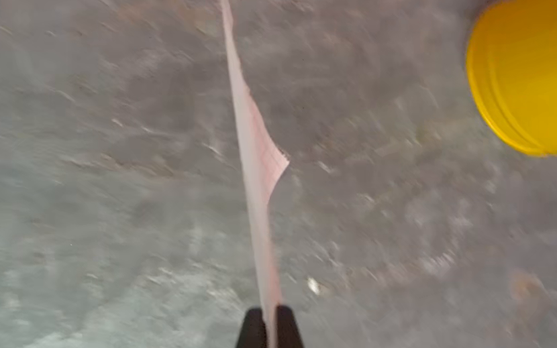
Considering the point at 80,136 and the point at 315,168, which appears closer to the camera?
the point at 80,136

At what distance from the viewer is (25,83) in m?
0.196

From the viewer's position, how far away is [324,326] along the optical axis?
241 mm

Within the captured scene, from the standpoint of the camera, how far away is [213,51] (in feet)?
0.732

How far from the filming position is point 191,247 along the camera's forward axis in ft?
0.723

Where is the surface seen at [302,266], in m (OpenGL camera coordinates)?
(0.011, -0.041, -0.238)

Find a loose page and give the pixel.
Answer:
(251, 135)

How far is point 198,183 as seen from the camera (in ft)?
0.726

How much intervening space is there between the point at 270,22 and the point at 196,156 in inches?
3.04

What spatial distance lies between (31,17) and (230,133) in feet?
0.348

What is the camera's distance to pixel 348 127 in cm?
24.8

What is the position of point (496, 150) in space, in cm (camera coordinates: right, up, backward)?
(13.0, 1.5, -27.9)

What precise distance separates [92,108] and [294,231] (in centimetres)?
11.3

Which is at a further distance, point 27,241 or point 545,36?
point 545,36

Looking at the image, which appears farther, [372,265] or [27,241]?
[372,265]

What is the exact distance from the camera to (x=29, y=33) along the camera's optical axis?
0.196m

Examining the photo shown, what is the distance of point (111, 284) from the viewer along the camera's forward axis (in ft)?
0.687

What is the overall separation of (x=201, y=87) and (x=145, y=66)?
2.9cm
